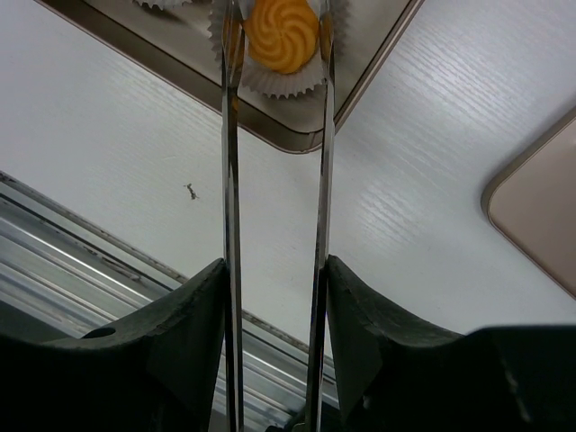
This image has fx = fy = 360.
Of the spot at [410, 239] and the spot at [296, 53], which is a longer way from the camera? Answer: the spot at [410, 239]
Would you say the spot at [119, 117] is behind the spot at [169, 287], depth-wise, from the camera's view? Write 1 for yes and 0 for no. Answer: 0
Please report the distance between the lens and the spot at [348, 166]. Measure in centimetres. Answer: 23 centimeters
